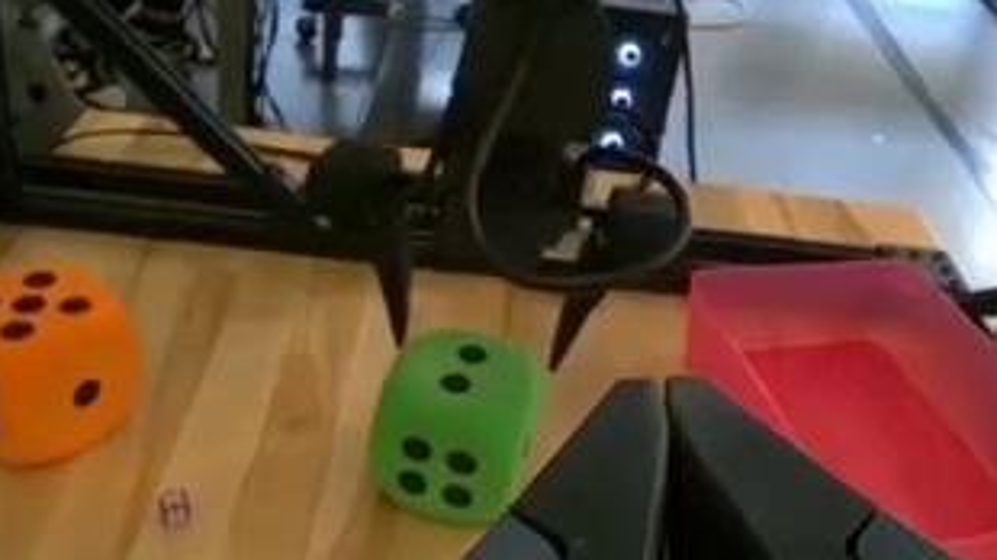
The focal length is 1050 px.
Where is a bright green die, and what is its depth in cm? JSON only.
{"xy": [464, 391], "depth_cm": 55.5}
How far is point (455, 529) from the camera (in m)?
0.58
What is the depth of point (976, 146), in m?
3.30
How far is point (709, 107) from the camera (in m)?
3.24
